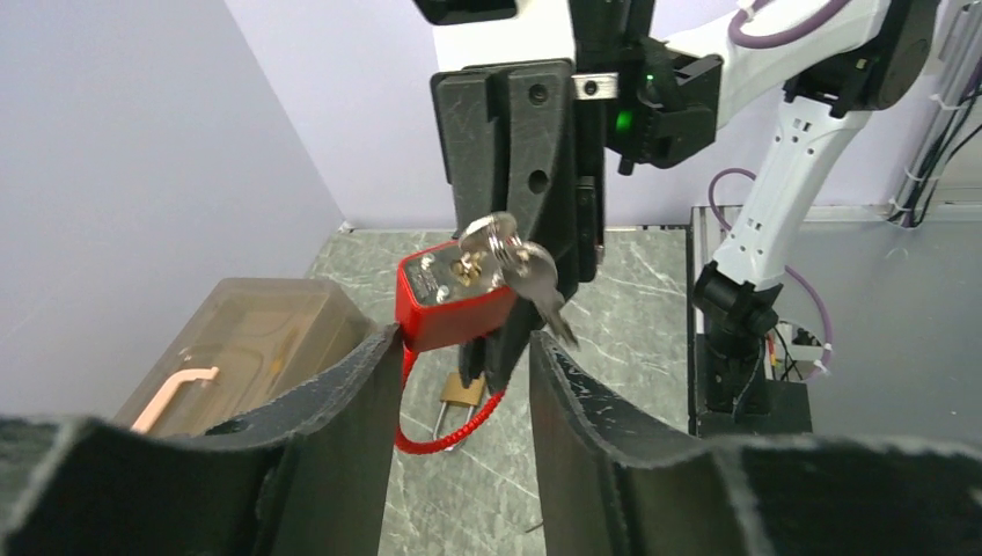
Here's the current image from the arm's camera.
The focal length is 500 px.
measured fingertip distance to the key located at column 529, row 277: 0.030 meters
